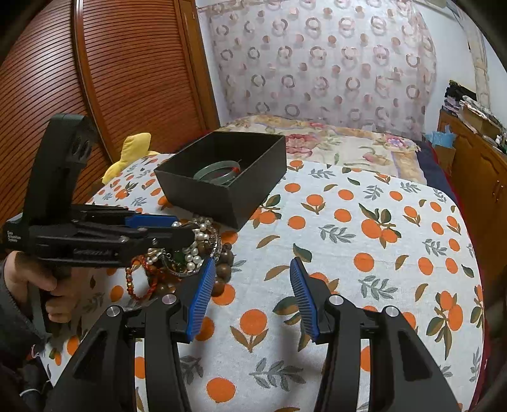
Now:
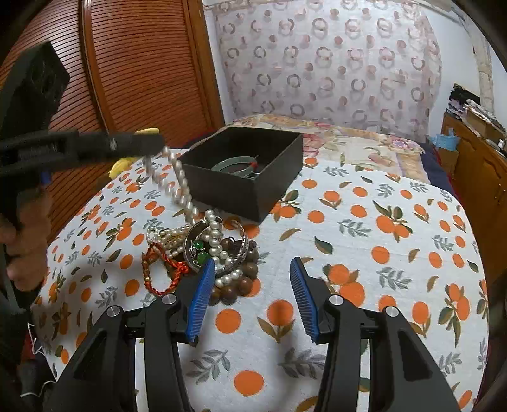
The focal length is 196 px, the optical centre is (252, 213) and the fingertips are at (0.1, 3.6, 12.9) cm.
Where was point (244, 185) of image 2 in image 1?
[219, 192]
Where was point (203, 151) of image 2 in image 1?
[188, 157]
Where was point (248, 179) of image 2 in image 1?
[222, 186]
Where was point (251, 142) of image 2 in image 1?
[235, 147]
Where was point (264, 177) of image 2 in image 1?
[240, 184]
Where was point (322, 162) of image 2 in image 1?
[307, 164]
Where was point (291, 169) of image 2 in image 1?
[273, 173]
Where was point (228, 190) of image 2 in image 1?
[205, 197]
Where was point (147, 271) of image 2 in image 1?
[129, 277]
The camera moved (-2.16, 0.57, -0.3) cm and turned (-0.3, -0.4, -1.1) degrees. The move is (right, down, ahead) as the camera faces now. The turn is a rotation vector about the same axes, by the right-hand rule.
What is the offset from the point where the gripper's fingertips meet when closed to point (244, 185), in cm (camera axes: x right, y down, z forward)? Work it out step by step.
In image 1: (219, 192)
Lens distortion: small
Without the rotation = (219, 192) rotated by (0.3, 0.4, 1.1) degrees = (221, 190)
Disparity in x = 221 - 244 = -23 px
Pixels from centre = 221 - 252 = -31 px
Depth = (focal length * move right - pixels from centre * move ahead) / disparity = (196 * (-2.16) - (-31) * (-0.3)) / (-23) = (-423.36 - 9.3) / (-23) = -432.66 / (-23) = 18.8 cm
Right of the camera = (x - centre x) * depth / focal length = (244 - 252) * 18.8 / 196 = -0.8 cm
Down from the camera = (y - centre y) * depth / focal length = (185 - 213) * 18.8 / 196 = -2.7 cm
From the fingertips = (right, down, depth) - fingertips = (-0.8, -2.7, 18.8) - (0.1, 3.6, 12.9) = (-0.9, -6.3, 5.9) cm
Between the fingers? no
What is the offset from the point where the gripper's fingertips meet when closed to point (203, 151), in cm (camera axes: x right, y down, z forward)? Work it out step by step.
In image 1: (188, 157)
Lens distortion: too large to triangulate
Depth by eye ≈ 27.1 cm
Right of the camera ≈ -7.2 cm
Down from the camera ≈ -9.2 cm
From the fingertips = (right, down, depth) - fingertips = (-7.2, -9.2, 27.1) - (0.1, 3.6, 12.9) = (-7.3, -12.8, 14.2) cm
Between the fingers? no
